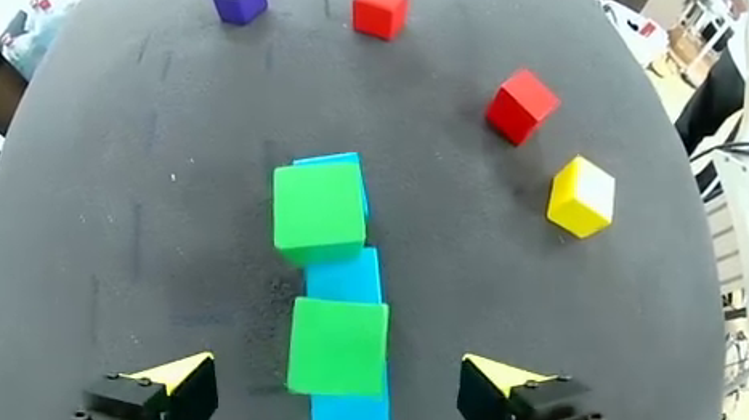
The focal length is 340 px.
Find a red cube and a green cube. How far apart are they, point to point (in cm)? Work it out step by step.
Red cube: at (379, 5), depth: about 18.6 cm
Green cube: at (340, 337), depth: about 10.1 cm
Difference in the image plane: about 18.8 cm
Depth difference = 18.6 - 10.1 = 8.5 cm
Total distance = sqrt(difference in the image plane^2 + depth difference^2) = sqrt(18.8^2 + 8.5^2) = 20.6 cm
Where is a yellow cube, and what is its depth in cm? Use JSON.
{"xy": [583, 188], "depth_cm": 14.4}
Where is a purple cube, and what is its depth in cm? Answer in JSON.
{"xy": [241, 0], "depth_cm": 20.2}
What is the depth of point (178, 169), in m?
0.19
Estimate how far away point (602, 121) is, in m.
0.19
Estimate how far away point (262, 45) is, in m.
0.22
